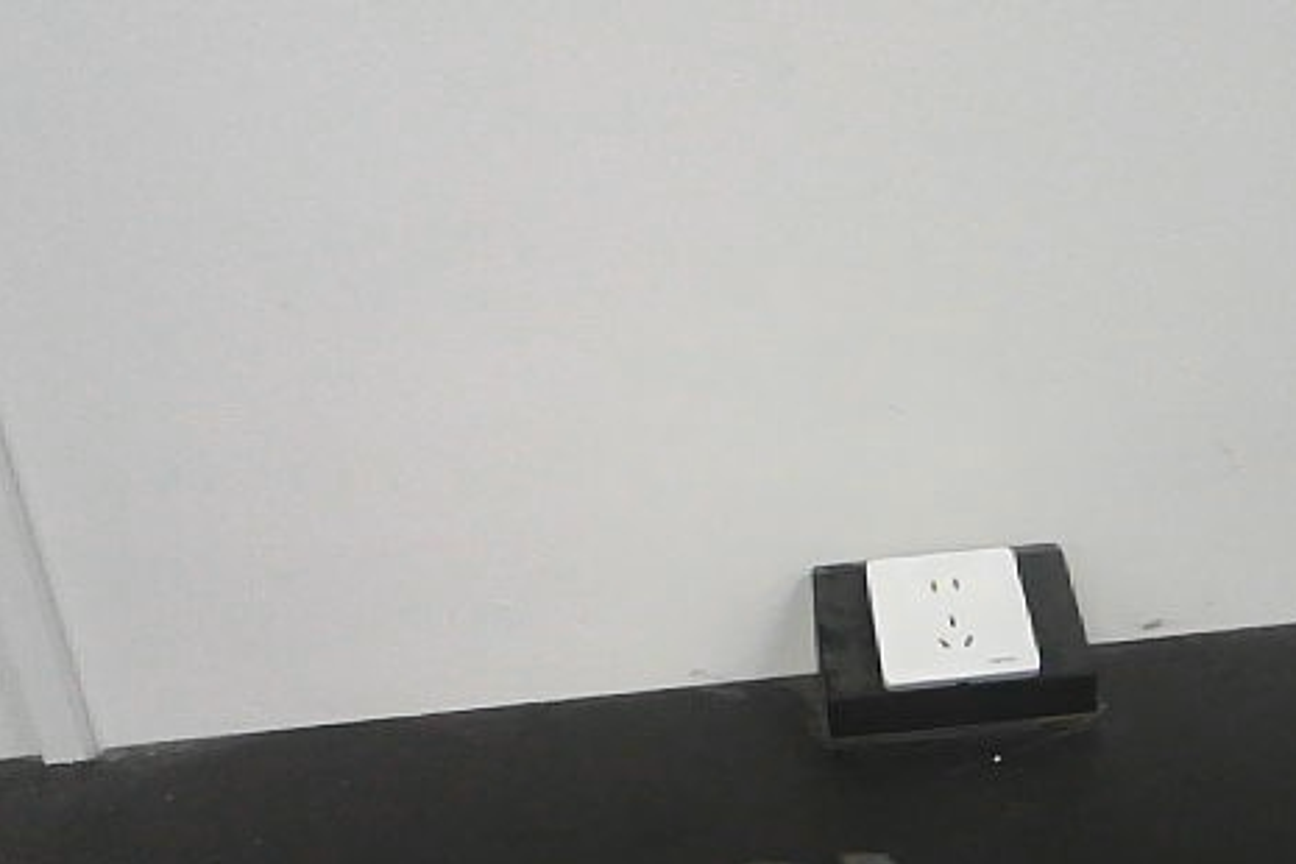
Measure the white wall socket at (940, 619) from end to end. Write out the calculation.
Real span ≈ 8.5 cm
Endpoints: (874, 626), (1027, 610)
Span in pixels = √((1027 − 874)² + (626 − 610)²) = 154 px
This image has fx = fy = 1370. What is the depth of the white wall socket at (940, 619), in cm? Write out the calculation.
Distance from the camera = focal length × real span ÷ span in pixels = 1370 × 8.5 ÷ 154 = 75.6 cm
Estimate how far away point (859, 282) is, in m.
0.740
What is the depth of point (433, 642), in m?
0.803
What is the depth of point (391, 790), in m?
0.727
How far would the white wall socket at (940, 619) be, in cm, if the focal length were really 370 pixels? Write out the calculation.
Distance from the camera = focal length × real span ÷ span in pixels = 370 × 8.5 ÷ 154 = 20.4 cm
